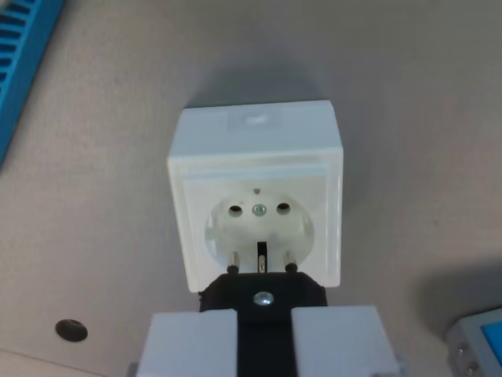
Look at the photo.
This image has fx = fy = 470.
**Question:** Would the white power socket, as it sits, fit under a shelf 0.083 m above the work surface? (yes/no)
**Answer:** Yes.

